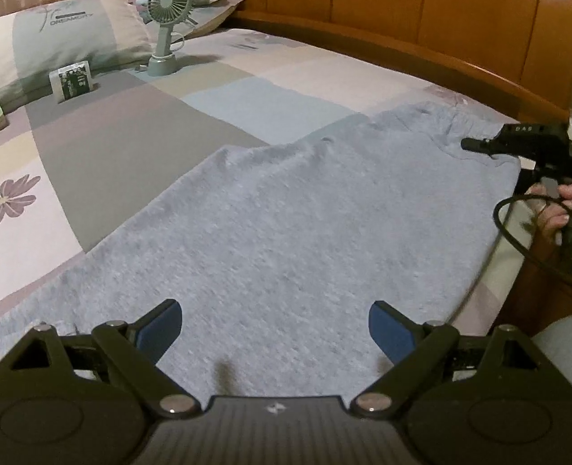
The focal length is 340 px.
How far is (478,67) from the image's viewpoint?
1.820 feet

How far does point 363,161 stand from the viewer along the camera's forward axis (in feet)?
1.197

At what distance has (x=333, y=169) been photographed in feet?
1.155

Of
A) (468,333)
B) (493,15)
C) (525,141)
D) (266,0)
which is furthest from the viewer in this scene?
(266,0)

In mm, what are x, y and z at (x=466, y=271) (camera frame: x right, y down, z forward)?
(157, 34, 259)

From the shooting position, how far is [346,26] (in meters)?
0.748

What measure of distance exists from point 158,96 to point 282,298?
0.453 meters

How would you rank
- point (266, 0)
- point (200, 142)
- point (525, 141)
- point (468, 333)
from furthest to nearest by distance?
point (266, 0), point (200, 142), point (525, 141), point (468, 333)

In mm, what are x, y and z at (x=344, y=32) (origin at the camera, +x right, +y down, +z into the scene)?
(155, -517, 745)

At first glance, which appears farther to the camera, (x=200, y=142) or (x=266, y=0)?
(x=266, y=0)

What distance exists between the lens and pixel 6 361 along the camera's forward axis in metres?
0.059

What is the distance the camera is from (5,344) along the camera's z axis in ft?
0.556

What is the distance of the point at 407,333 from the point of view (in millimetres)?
106

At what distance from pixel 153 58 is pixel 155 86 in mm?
101

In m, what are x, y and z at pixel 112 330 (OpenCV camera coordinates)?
(-0.052, 0.030, 0.088)

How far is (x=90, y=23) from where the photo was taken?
1.849ft

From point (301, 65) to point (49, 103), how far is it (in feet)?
1.777

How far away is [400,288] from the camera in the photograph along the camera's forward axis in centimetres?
24.2

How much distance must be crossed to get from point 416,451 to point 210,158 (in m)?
0.328

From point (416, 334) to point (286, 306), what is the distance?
133 mm

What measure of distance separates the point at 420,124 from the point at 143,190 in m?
0.360

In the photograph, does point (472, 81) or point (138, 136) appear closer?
point (138, 136)
